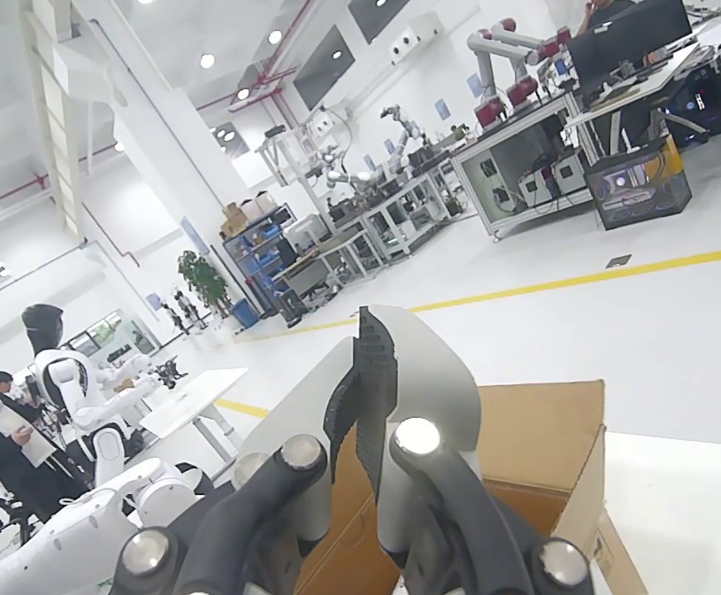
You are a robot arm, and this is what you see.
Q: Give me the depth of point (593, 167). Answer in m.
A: 2.86 meters
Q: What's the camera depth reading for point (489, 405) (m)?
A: 0.54 meters
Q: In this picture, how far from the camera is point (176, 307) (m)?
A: 6.69 meters
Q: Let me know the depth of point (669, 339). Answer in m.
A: 1.69 meters
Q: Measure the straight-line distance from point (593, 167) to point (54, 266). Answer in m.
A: 7.43 meters
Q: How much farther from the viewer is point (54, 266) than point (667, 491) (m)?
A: 6.13 meters
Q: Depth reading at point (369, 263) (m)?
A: 5.60 meters
